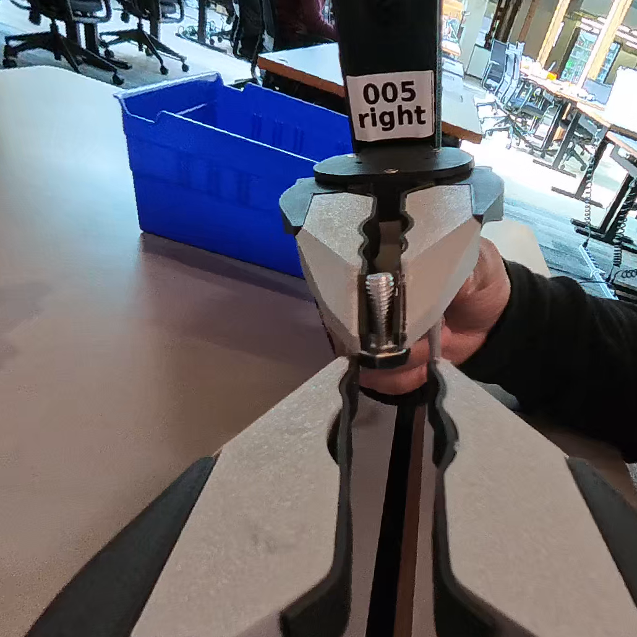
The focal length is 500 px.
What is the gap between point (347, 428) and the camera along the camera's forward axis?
0.351 feet

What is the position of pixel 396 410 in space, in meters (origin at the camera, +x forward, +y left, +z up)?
(0.332, -0.056, -0.065)

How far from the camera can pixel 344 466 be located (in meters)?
0.104

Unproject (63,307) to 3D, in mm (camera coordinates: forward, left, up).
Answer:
(361, 160, 2)

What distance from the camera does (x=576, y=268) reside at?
3115 millimetres

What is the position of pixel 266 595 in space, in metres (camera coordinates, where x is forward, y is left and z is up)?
(0.065, 0.007, -0.039)

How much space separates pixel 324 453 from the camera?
0.305 ft

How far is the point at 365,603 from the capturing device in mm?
206

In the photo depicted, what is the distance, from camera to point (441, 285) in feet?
0.479

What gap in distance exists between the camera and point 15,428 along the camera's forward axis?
26.4 cm

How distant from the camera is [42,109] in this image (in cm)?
69.4

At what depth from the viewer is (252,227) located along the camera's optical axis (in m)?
0.449
